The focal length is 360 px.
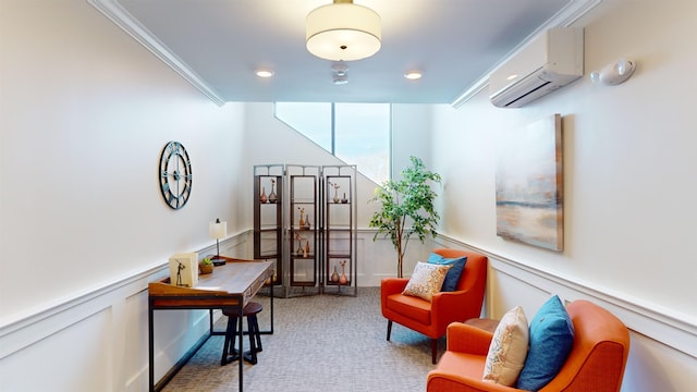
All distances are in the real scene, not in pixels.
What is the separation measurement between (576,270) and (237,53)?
9.05ft

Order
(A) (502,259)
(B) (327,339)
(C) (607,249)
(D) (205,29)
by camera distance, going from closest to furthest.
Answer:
1. (C) (607,249)
2. (D) (205,29)
3. (A) (502,259)
4. (B) (327,339)

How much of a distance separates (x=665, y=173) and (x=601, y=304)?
0.76 metres

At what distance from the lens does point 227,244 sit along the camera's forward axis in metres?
4.50

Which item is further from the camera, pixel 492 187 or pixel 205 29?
pixel 492 187

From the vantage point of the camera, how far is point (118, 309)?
2.22 metres

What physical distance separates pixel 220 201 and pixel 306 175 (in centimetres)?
136

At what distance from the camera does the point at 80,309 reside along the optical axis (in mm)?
1870

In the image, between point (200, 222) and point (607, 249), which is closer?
point (607, 249)

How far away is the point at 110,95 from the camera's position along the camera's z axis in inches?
83.7

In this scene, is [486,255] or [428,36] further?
[486,255]

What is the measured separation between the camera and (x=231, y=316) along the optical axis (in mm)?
3059

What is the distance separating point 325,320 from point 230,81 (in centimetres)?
275

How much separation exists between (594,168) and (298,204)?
412 centimetres

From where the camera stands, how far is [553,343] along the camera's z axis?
1588 mm

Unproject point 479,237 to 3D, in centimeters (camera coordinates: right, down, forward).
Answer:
(130, 42, 355)

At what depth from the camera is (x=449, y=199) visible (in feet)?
14.7

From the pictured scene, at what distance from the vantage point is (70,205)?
5.97 feet

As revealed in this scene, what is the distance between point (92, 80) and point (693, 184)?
2.89m

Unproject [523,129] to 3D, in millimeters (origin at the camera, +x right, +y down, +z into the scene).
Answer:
(1283, -492, 2623)

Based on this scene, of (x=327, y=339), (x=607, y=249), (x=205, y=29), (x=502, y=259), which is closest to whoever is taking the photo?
(x=607, y=249)

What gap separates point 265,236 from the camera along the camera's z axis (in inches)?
217

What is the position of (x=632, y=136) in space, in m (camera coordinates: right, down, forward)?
(1.36, -0.28, 1.71)
